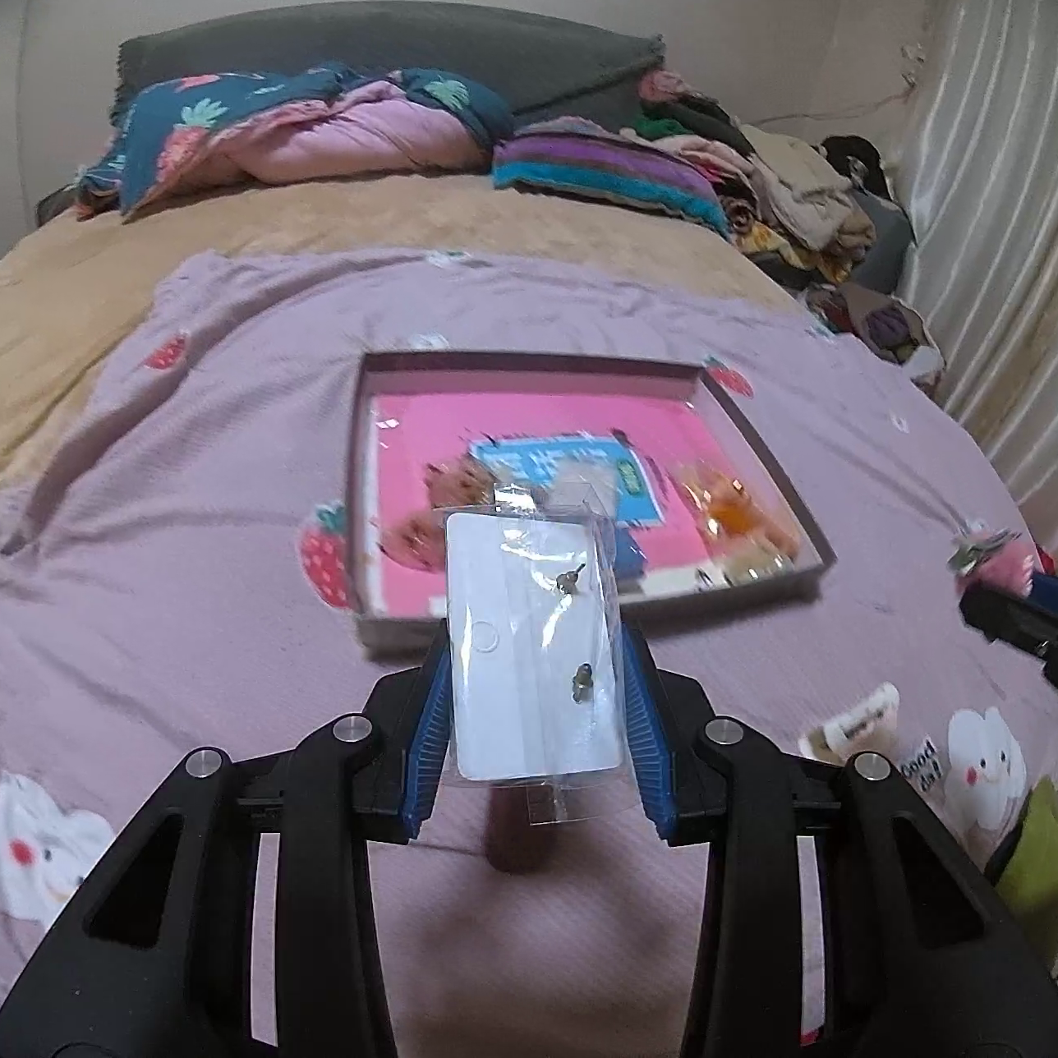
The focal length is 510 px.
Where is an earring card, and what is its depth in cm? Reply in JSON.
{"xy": [533, 647], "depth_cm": 11.0}
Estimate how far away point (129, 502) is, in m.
0.253
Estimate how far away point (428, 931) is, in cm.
15.5
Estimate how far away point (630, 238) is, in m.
0.856
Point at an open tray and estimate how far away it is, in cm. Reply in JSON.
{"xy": [807, 515], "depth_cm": 33.3}
